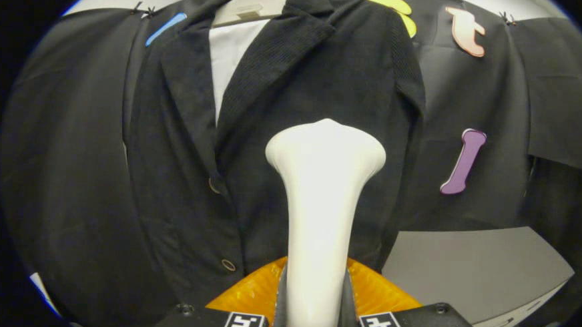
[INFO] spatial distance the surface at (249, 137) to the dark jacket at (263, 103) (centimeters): 4
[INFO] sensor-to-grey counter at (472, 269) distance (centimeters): 24
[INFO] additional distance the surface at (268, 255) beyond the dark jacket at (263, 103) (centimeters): 3
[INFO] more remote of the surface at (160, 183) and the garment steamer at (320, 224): surface at (160, 183)
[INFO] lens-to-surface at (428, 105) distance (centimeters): 58
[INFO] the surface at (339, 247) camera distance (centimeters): 11
